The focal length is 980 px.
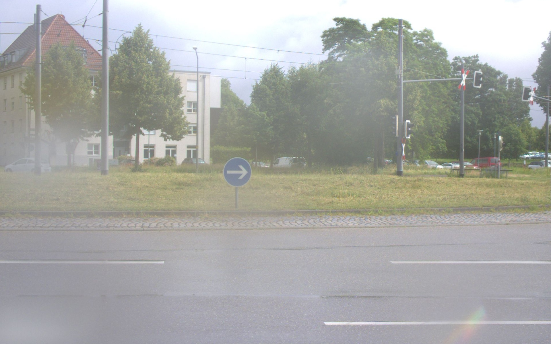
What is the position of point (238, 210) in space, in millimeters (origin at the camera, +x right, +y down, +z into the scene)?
(-697, 837, 19564)

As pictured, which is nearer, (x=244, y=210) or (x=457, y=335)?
(x=457, y=335)

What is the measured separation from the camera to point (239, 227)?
17.1 m

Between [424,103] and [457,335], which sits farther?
[424,103]

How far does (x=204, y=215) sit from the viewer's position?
19.0 m

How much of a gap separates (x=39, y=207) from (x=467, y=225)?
8.12 m

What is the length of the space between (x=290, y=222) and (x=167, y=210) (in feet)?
8.41

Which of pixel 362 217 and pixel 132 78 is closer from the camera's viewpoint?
pixel 362 217

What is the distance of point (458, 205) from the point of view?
21.3m

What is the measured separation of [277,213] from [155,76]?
60970mm

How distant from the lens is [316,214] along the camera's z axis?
64.1 feet

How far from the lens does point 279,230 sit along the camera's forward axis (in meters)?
17.2

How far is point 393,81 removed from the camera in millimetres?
76539

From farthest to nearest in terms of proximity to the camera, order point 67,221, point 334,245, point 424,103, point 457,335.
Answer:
point 424,103 → point 67,221 → point 334,245 → point 457,335

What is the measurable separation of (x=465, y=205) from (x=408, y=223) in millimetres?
3439

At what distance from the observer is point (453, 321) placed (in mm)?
8735

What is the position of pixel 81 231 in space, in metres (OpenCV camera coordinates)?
(-3.22, 1.04, 16.48)

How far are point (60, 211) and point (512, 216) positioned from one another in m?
9.15

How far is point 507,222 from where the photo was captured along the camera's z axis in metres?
19.2

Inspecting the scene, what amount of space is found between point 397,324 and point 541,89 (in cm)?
5901

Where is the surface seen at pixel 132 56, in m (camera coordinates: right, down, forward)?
(-11.49, -9.04, 79.89)

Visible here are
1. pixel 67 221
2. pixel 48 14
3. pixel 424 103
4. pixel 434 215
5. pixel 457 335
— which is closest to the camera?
pixel 457 335

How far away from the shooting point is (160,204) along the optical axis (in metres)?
19.8
